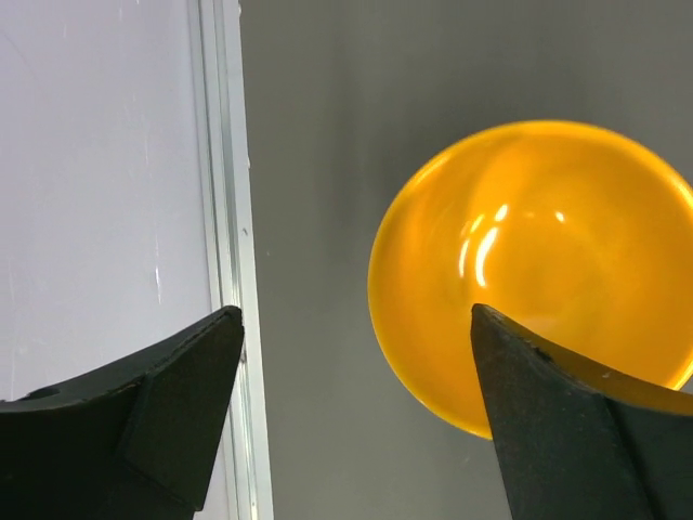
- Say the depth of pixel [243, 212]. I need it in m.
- ~0.30 metres
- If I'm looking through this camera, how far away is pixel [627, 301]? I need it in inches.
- ~6 inches
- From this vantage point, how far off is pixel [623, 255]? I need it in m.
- ~0.15 metres
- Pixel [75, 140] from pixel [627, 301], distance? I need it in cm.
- ~30 centimetres
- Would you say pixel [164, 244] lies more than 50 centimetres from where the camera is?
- no
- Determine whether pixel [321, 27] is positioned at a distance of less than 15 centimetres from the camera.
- no
